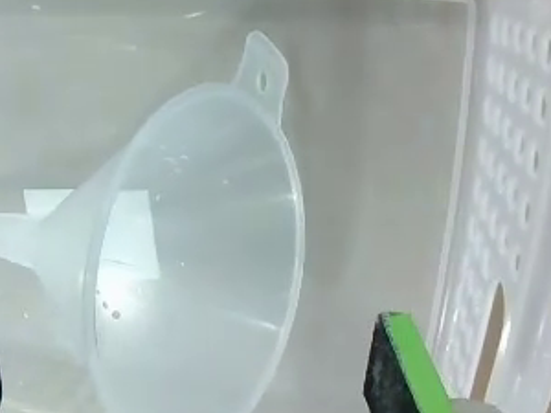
**From where the camera sits, does pixel (537, 109) lie nearer than pixel (248, 221)? Answer in JSON.**
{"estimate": true}

**From where the camera sits, does pixel (232, 309) lie nearer than pixel (529, 122)? Answer in JSON.**
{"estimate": false}

**From where the camera sits, does pixel (202, 386) lie nearer than pixel (287, 111)? Answer in JSON.**
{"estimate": false}

